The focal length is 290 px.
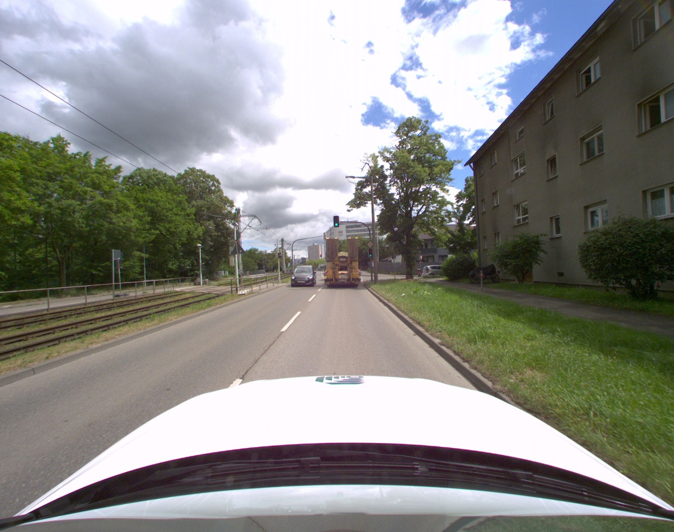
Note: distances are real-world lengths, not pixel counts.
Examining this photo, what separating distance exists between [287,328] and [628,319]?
24.3 ft

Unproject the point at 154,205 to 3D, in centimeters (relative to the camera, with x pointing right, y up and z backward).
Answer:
(-1990, 656, -3195)

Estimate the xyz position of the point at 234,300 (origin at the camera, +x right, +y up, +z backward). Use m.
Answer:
(-4.53, -1.49, -12.92)

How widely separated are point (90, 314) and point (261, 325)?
28.2ft

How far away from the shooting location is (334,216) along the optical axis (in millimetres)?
27272

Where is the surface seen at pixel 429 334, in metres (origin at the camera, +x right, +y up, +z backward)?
(1.90, -1.40, -6.11)

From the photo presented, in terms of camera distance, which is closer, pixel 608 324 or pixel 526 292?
pixel 608 324

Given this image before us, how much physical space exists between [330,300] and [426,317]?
6353mm

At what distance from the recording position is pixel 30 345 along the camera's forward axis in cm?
695

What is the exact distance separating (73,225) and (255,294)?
1557 centimetres

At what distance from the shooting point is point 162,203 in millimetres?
32559

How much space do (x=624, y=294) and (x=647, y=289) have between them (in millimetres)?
820

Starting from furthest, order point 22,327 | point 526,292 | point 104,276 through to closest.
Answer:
point 104,276 → point 526,292 → point 22,327

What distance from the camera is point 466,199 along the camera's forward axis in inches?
1308

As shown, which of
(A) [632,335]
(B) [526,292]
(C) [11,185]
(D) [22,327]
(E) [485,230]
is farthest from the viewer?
(E) [485,230]

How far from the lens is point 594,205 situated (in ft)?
38.1

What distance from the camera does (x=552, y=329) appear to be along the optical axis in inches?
203

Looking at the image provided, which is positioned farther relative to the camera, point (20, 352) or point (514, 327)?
point (20, 352)

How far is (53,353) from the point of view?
533 centimetres

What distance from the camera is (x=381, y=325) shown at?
7.71 metres

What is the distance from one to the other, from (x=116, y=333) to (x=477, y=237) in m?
23.7

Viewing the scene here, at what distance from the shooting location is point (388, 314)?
30.1ft

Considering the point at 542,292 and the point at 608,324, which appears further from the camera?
the point at 542,292
